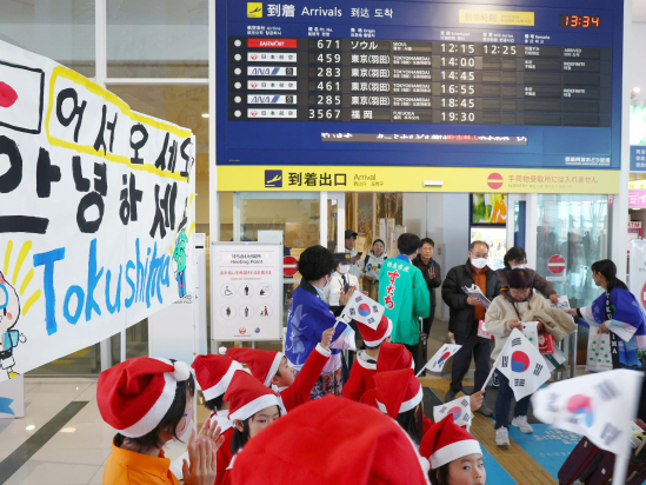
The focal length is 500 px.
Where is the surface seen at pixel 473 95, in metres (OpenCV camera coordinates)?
(1.52, -1.48, 5.15)

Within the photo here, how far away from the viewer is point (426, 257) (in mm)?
5594

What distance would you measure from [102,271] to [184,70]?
12.9 feet

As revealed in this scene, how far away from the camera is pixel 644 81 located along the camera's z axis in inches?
389

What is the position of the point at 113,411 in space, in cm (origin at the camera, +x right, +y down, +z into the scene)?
(-59, 47, 140)

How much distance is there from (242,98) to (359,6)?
1.47m

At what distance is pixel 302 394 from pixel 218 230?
9.89ft

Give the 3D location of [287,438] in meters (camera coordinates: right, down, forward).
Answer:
(-0.05, 0.27, 0.68)

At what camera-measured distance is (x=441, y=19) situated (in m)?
5.10

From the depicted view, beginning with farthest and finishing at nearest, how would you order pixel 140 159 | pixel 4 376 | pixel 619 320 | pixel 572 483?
pixel 619 320 → pixel 572 483 → pixel 140 159 → pixel 4 376

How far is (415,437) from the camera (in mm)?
2178

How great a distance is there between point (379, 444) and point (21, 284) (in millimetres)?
1322

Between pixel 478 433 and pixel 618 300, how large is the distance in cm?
150

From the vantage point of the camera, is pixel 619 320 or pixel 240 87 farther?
pixel 240 87

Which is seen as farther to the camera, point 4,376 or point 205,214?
point 205,214

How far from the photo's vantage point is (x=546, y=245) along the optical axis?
5.58 metres

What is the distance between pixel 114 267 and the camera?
209 cm

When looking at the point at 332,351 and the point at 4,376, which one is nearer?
the point at 4,376

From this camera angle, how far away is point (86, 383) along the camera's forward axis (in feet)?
17.8

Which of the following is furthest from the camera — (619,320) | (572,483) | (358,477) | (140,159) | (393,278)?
(393,278)

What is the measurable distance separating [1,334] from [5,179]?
45 cm

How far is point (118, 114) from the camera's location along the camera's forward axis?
217 centimetres

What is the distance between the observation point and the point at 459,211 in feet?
27.0
